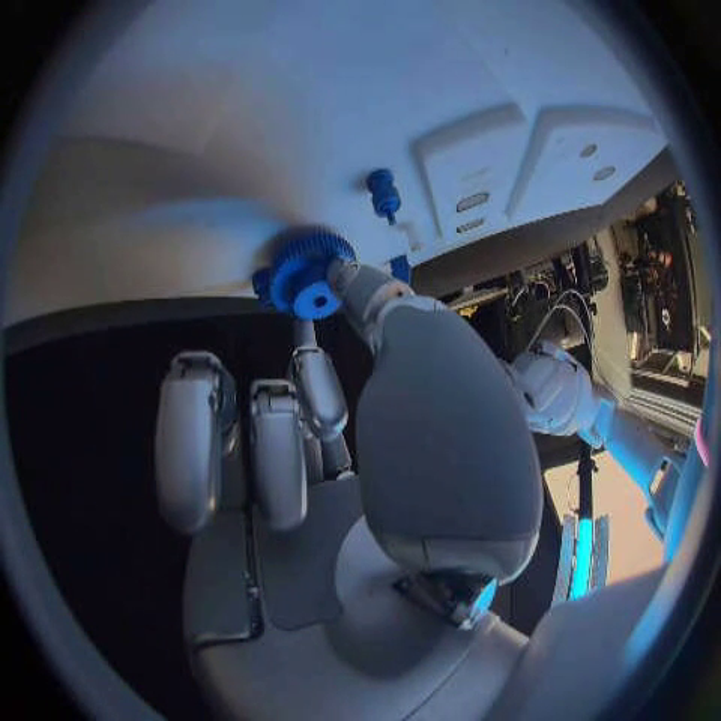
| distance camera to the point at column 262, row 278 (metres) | 0.14 |
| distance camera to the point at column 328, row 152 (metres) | 0.06 |
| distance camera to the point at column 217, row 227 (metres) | 0.08 |
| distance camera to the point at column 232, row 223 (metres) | 0.08 |
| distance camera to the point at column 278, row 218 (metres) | 0.09 |
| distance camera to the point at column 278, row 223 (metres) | 0.10 |
